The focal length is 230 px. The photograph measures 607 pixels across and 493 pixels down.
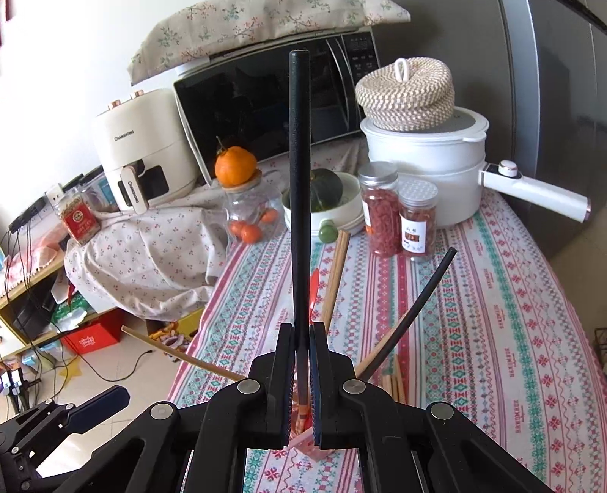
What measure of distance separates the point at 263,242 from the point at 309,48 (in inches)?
17.09

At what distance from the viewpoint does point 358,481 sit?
209 mm

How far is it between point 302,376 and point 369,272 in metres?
0.338

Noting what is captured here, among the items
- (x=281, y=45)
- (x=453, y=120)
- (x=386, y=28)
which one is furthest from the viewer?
(x=386, y=28)

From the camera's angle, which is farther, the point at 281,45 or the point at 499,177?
the point at 281,45

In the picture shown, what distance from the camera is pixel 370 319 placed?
372mm

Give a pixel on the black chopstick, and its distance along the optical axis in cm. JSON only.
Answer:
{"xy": [299, 197], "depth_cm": 8.4}

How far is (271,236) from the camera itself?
22.87 inches

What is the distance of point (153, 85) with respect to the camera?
57.7cm

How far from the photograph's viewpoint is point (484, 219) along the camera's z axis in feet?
1.514

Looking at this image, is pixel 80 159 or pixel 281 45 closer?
pixel 281 45

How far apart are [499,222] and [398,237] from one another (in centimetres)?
22.6

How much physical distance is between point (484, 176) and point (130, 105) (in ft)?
2.453

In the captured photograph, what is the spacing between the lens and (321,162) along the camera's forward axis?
0.670 meters

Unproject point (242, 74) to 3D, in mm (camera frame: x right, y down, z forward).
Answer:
(-128, -371, 480)

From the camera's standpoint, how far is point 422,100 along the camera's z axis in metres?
0.329

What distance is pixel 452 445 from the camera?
0.050 meters

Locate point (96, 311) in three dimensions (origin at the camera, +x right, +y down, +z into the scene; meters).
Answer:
(-0.635, 0.172, 0.668)
